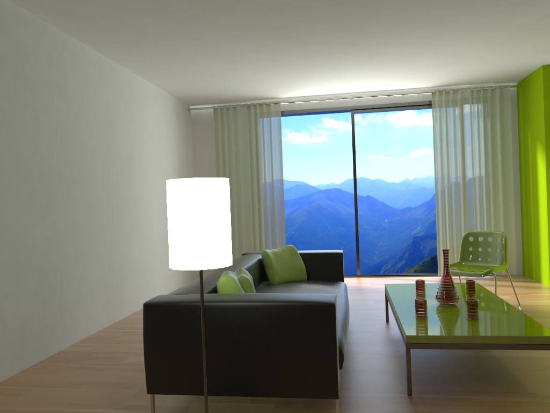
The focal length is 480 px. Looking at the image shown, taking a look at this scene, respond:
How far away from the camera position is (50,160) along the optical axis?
149 inches

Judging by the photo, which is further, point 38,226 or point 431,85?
point 431,85

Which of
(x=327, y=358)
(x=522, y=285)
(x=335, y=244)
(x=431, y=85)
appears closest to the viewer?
(x=327, y=358)

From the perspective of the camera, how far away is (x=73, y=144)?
412 centimetres

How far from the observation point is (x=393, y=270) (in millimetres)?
12861

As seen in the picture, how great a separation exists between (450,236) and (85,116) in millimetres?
4865

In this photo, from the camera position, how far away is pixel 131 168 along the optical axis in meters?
5.19

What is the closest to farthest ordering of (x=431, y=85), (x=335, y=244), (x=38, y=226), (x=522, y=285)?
(x=38, y=226) → (x=522, y=285) → (x=431, y=85) → (x=335, y=244)

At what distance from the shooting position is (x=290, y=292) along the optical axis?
393 cm

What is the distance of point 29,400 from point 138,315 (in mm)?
2136

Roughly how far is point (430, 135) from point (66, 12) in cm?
1053

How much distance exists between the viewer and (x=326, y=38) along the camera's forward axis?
14.6 feet

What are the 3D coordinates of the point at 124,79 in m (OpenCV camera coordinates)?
(-1.62, -1.36, 5.11)

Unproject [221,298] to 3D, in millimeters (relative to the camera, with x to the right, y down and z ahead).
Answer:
(-281, 482, 2505)

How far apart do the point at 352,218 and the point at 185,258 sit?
11.3 meters

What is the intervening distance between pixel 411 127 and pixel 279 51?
28.5 ft

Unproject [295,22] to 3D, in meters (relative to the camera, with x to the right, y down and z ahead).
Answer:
(0.17, -1.55, 4.01)

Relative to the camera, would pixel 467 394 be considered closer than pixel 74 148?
Yes

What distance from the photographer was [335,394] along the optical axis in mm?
2349

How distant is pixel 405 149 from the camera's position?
12.7m

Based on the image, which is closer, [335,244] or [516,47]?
[516,47]

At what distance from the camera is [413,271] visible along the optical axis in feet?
41.7

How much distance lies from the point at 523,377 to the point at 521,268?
4.10m
